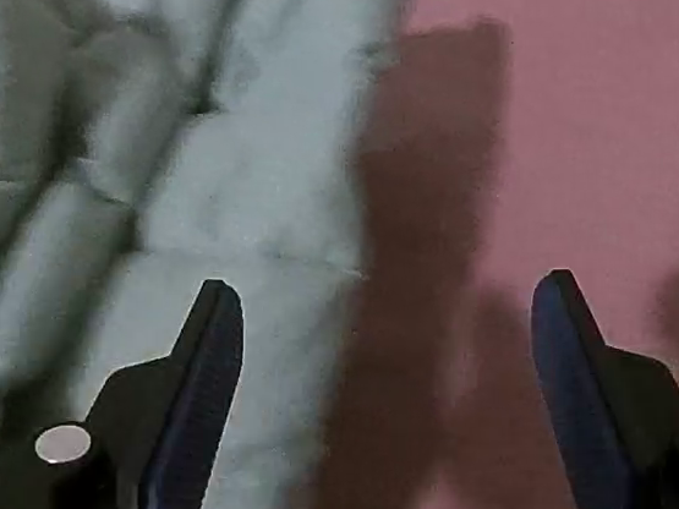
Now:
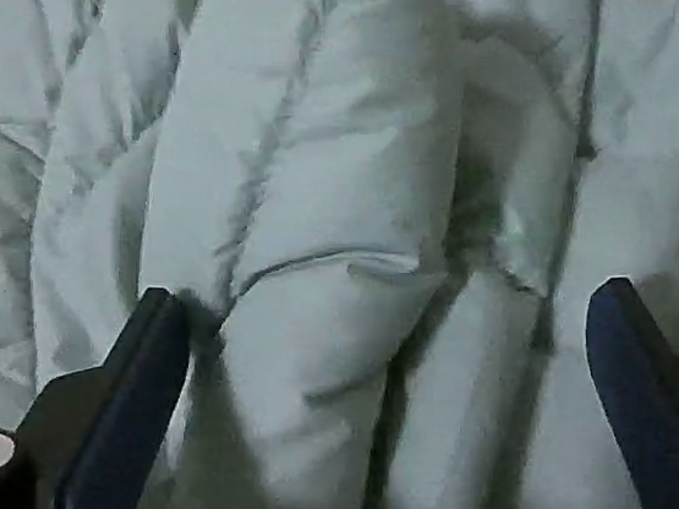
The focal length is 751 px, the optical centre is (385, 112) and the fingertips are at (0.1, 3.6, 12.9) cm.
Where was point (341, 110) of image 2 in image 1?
out of view
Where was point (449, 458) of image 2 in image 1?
[11, 307]
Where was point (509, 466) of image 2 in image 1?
[84, 324]
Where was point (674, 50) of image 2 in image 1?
[289, 26]
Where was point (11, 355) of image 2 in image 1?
out of view
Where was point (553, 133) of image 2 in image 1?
[155, 91]
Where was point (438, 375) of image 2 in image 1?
[23, 253]
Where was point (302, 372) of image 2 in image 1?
out of view
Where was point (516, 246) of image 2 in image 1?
[104, 168]
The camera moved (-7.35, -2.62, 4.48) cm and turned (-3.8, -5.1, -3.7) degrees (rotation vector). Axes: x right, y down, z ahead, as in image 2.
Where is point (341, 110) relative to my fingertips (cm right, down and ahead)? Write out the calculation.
Same point in image 1: out of view, so can't triangulate
Depth by eye ~ 11.7 cm
Right of the camera = (x - centre x) * depth / focal length = (341 - 385) * 11.7 / 751 = -0.7 cm
Down from the camera = (y - centre y) * depth / focal length = (110 - 112) * 11.7 / 751 = 0.0 cm
From the fingertips = (right, down, depth) - fingertips = (-0.7, 0.0, 11.7) - (0.1, 3.6, 12.9) = (-0.8, -3.6, -1.2) cm
If I closed now, would that point be between the fingertips? no
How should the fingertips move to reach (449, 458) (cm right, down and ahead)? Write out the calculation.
Same point in image 1: (11, 307)
Lens distortion: too large to triangulate
Depth by eye ~ 11.0 cm
Right of the camera ~ 1.0 cm
Down from the camera ~ 5.5 cm
From the fingertips = (right, down, depth) - fingertips = (1.0, 5.5, 11.0) - (0.1, 3.6, 12.9) = (0.9, 1.9, -1.9) cm
If I closed now, would that point be between the fingertips? maybe
